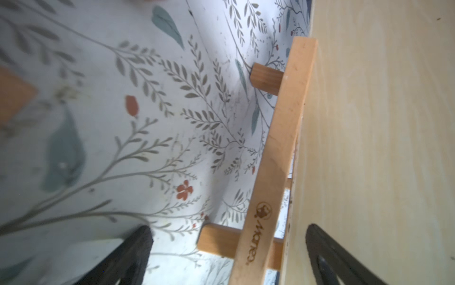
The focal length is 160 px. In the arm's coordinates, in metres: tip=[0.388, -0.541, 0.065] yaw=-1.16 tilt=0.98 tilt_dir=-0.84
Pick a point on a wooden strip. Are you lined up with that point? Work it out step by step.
Wooden strip: at (256, 236)
Spot straight below the gripper: (182, 208)
Error right in the image ≈ 0.019 m
Error up in the image ≈ -0.011 m
Image right, in the arm's axes = (cos(yaw), sin(yaw)) = (cos(-1.16), sin(-1.16)) = (0.399, -0.917)
Image up, in the arm's axes = (-sin(yaw), cos(yaw)) = (0.917, 0.399)
Move = error right × image right + error up × image up = 0.019 × (0.399, -0.917) + (-0.011) × (0.917, 0.399) = (-0.003, -0.022) m
New position = tip + move = (0.388, -0.541) + (-0.003, -0.022) = (0.385, -0.563) m
Distance to move = √((-0.003)² + (-0.022)²) = 0.022 m
Lined up (within 0.02 m)? 0.022 ≥ 0.02, so no
